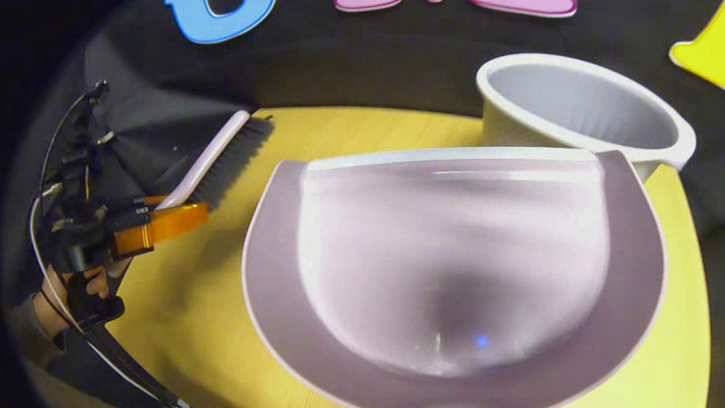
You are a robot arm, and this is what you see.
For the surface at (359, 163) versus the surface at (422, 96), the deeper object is the surface at (422, 96).
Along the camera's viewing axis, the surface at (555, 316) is 0.119 m out.
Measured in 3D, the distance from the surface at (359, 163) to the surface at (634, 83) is 0.381 m.
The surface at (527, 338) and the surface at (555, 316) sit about 0.019 m from each other.
